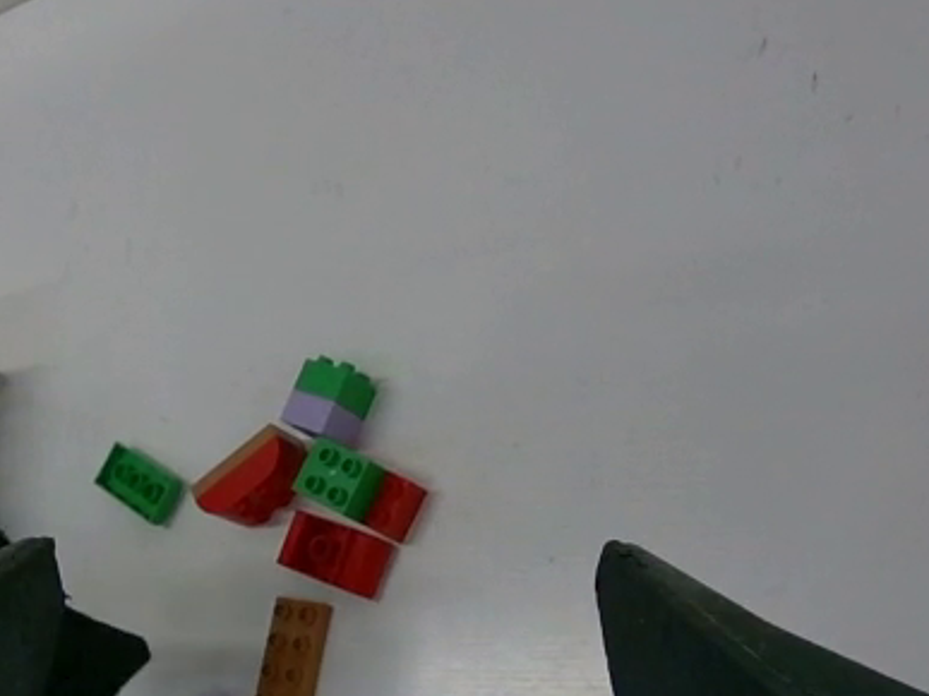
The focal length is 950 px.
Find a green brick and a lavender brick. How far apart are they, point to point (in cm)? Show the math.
Green brick: at (140, 483), depth ≈ 59.4 cm
Lavender brick: at (310, 414), depth ≈ 51.3 cm
Difference in the image plane ≈ 11.9 cm
Depth difference = 59.4 - 51.3 = 8.1 cm
Distance = √(difference in the image plane² + depth difference²) = √(11.9² + 8.1²) = 14.4 cm
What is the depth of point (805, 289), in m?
0.43
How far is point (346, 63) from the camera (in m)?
0.63
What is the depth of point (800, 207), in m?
0.44
